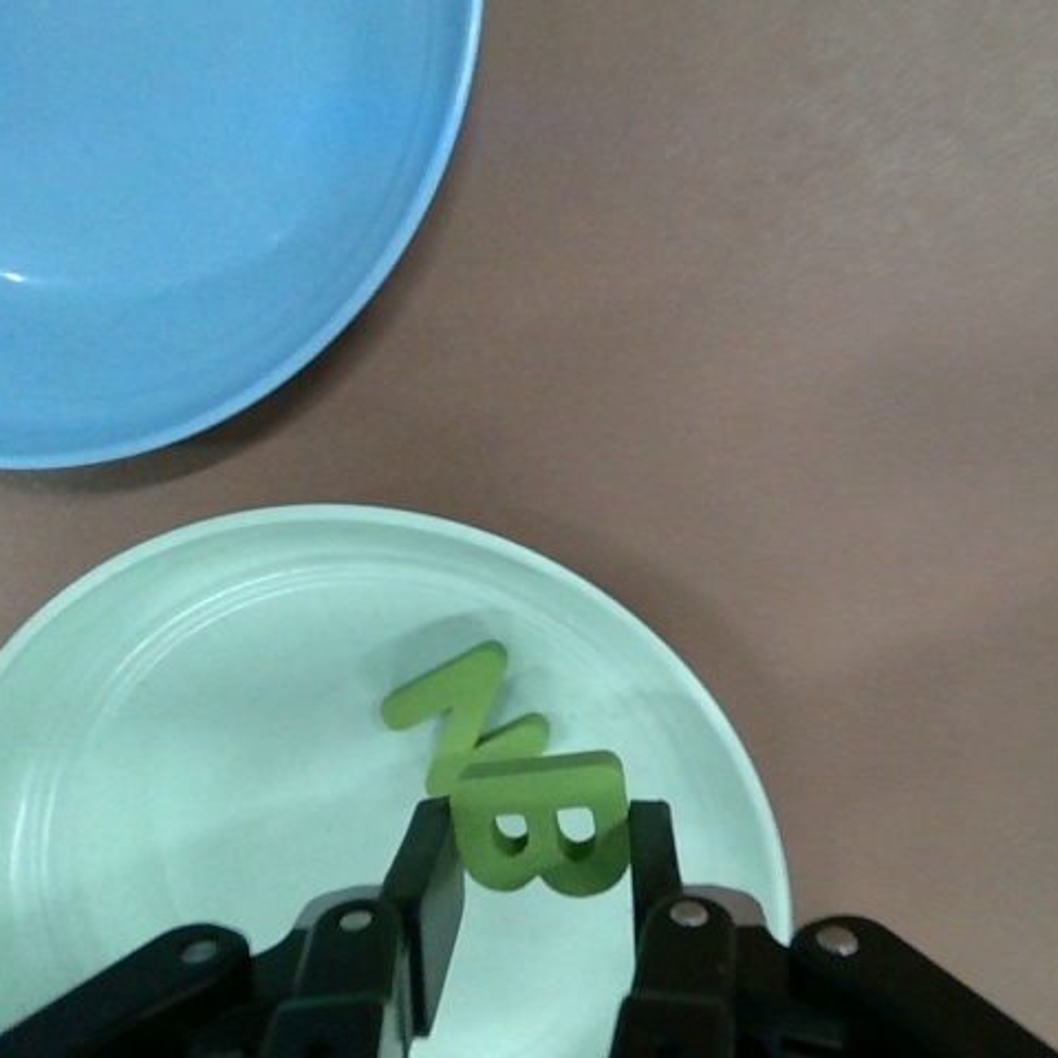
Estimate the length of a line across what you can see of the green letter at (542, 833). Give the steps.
Physical size ≈ 2.3 cm
Edge pixels: (534, 758), (548, 885)
Size in pixels = sqrt((548 - 534)^2 + (885 - 758)^2) = 128 px
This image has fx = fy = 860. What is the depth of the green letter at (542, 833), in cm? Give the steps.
Depth = focal length * physical size / size in pixels = 860 * 2.3 / 128 = 15.5 cm
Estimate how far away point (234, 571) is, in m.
0.199
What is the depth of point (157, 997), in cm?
9.9
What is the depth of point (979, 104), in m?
0.194
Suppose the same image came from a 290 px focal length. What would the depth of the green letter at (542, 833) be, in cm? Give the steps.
Depth = focal length * physical size / size in pixels = 290 * 2.3 / 128 = 5.2 cm
